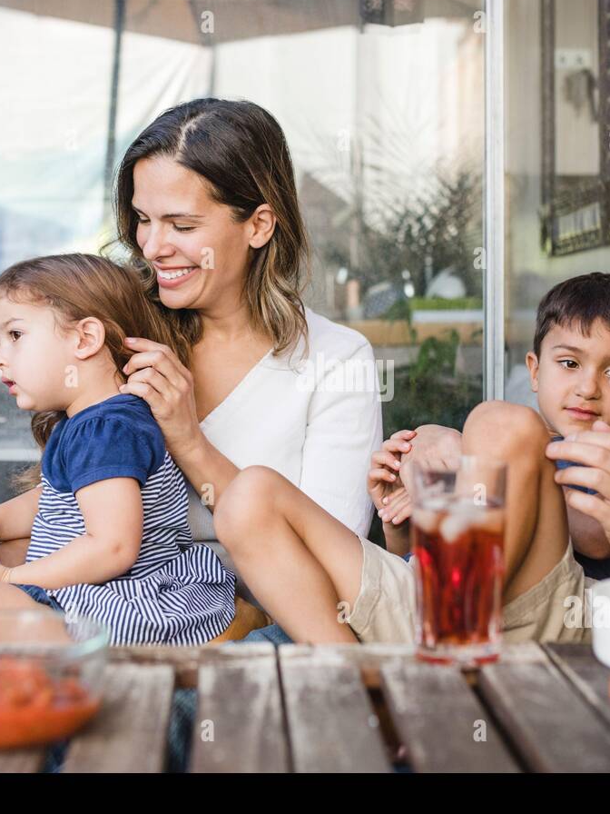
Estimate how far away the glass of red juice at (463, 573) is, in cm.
104.9
